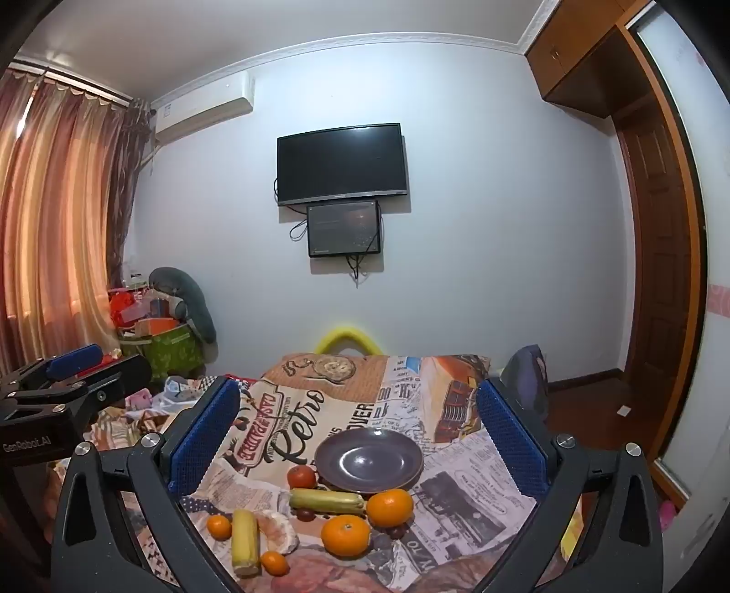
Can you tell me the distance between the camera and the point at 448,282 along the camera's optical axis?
151.9 cm

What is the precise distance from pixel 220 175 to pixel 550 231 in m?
2.138

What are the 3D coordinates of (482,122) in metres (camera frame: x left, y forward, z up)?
(-0.767, 1.346, 1.099)

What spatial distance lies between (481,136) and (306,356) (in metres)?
1.559

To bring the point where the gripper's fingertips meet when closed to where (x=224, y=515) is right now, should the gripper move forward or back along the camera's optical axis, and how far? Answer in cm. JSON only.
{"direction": "forward", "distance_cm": 17.3}

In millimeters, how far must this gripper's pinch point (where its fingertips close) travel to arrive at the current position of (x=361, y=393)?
637

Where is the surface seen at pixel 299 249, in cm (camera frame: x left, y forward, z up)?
(32.6, 158.7, 30.4)

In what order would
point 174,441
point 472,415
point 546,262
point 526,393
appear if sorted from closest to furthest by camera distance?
point 174,441 → point 472,415 → point 526,393 → point 546,262

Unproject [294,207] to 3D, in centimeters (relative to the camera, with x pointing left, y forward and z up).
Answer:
(36.2, 155.4, 55.5)

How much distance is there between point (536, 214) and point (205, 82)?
242.3cm

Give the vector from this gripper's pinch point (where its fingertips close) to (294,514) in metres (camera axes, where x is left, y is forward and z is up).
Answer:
(0.095, 0.199, -0.282)

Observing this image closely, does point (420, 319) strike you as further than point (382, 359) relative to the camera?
Yes

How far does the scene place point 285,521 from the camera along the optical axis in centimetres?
29.3

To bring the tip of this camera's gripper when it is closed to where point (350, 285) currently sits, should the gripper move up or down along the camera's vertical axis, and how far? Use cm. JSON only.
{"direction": "up", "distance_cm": 13.3}

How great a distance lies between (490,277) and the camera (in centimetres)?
148.6

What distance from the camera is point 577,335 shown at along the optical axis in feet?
4.803

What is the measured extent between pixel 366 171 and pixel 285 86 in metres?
0.903

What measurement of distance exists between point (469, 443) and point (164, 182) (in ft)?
7.728

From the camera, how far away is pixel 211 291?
1682mm

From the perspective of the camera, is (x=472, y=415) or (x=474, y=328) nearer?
(x=472, y=415)

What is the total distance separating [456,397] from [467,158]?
4.513ft

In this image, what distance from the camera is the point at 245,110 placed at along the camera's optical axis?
147.4 cm

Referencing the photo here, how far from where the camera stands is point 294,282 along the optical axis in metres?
1.617

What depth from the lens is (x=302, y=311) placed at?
5.370 feet

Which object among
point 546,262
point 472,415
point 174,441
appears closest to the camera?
point 174,441

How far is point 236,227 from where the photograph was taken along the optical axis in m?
1.609

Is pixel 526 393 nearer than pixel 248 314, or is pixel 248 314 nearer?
pixel 526 393
